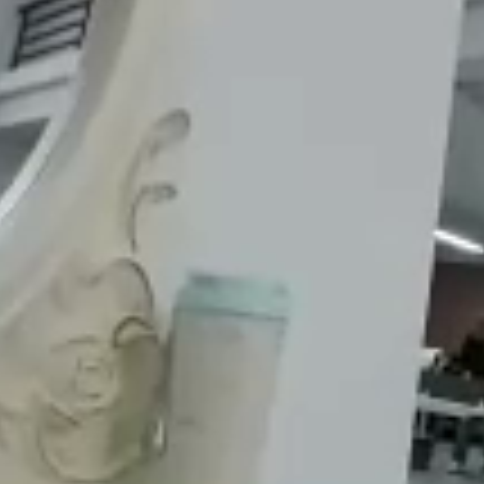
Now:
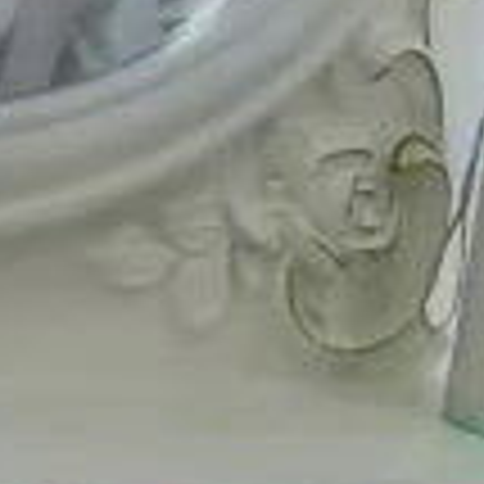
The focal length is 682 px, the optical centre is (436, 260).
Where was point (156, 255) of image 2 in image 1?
out of view
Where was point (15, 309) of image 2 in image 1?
out of view
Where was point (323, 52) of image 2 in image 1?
[51, 268]
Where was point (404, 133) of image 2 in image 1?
[122, 318]
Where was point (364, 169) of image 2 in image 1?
[88, 351]
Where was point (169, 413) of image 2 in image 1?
out of view
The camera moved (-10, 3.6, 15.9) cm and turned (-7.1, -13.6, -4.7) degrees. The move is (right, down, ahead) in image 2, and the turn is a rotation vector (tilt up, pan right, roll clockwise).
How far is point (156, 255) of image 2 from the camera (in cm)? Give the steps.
Match in image 1: out of view, so can't triangulate
Depth by eye ≈ 29.4 cm
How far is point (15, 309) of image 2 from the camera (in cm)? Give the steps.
Match in image 1: out of view, so can't triangulate
Depth by eye ≈ 25.5 cm
